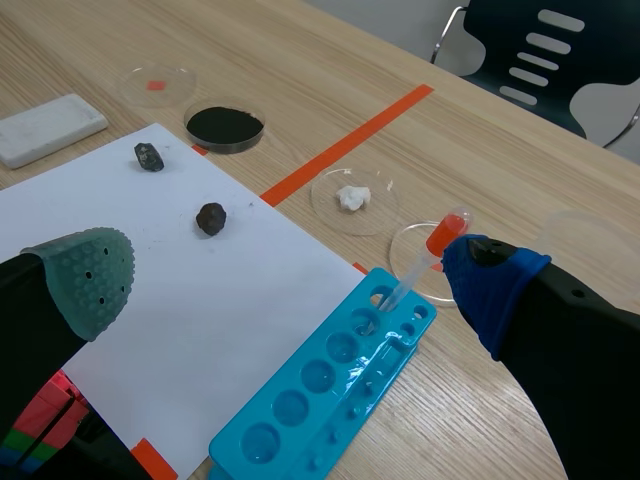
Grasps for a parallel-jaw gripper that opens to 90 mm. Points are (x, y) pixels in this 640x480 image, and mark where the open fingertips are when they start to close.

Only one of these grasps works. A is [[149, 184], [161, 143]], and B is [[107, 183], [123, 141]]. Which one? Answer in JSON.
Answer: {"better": "A", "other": "misses"}

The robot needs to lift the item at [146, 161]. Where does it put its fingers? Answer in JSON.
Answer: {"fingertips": [[129, 168], [166, 153]]}

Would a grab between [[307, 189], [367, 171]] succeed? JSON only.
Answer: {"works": false, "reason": "misses"}

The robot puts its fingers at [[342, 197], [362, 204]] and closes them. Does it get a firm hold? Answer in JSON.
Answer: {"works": false, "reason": "too_narrow"}

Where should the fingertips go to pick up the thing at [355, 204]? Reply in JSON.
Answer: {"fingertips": [[326, 194], [378, 208]]}

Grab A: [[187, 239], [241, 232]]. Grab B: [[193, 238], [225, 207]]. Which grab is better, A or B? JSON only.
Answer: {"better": "B", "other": "slips"}

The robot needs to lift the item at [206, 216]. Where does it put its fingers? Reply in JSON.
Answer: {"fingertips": [[185, 226], [238, 219]]}

